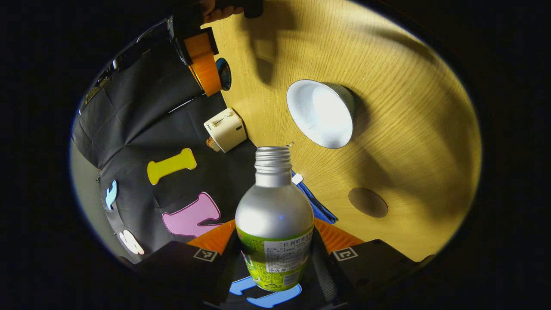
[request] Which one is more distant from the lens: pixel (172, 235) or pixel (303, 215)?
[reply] pixel (172, 235)
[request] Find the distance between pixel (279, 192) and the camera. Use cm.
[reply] 8.7
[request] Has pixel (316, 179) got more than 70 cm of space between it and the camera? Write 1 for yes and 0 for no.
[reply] 0
